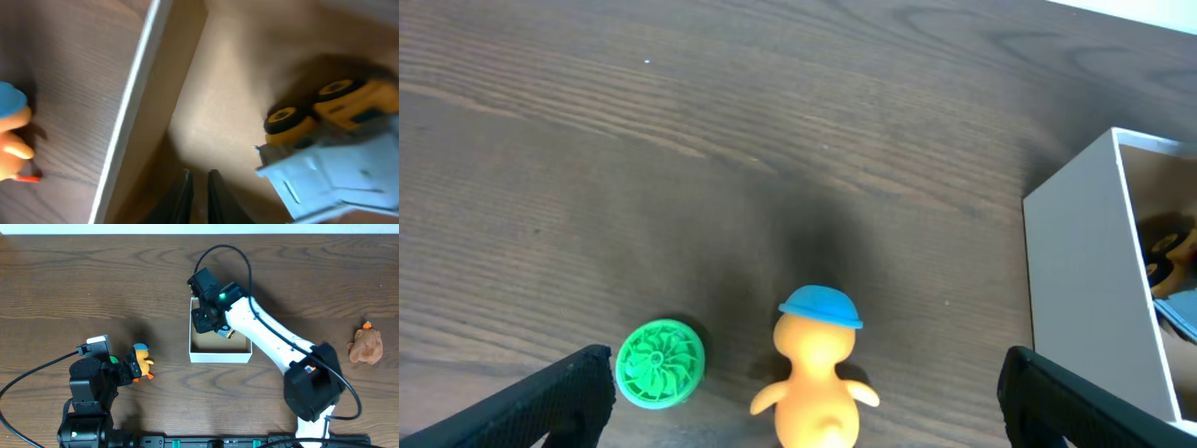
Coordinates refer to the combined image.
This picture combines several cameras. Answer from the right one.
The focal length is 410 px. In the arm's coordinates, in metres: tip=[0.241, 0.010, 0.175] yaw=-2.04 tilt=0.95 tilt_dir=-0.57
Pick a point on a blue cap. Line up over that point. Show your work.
Blue cap: pixel (822, 305)
Going straight down, the gripper lands at: (761, 409)
Error right in the image ≈ 0.034 m
Error up in the image ≈ 0.057 m
Image right, in the arm's axes = (cos(yaw), sin(yaw)) = (cos(-2.04), sin(-2.04)) = (-0.452, -0.892)
Image up, in the arm's axes = (-sin(yaw), cos(yaw)) = (0.892, -0.452)
Move = error right × image right + error up × image up = 0.034 × (-0.452, -0.892) + 0.057 × (0.892, -0.452) = (0.035, -0.056) m
New position = tip + move = (0.241, 0.010) + (0.035, -0.056) = (0.276, -0.046) m
Length of the move = √(0.035² + (-0.056)²) = 0.066 m
Lined up to begin with (within 0.02 m)? 0.066 ≥ 0.02, so no
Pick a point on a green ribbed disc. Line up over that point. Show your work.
Green ribbed disc: pixel (660, 365)
Going straight down, the gripper lands at: (761, 409)
Error right in the image ≈ -0.061 m
Error up in the image ≈ 0.023 m
Image right, in the arm's axes = (cos(yaw), sin(yaw)) = (cos(-2.04), sin(-2.04)) = (-0.452, -0.892)
Image up, in the arm's axes = (-sin(yaw), cos(yaw)) = (0.892, -0.452)
Move = error right × image right + error up × image up = -0.061 × (-0.452, -0.892) + 0.023 × (0.892, -0.452) = (0.048, 0.044) m
New position = tip + move = (0.241, 0.010) + (0.048, 0.044) = (0.289, 0.054) m
Length of the move = √(0.048² + 0.044²) = 0.065 m
Lined up to begin with (within 0.02 m)? 0.065 ≥ 0.02, so no
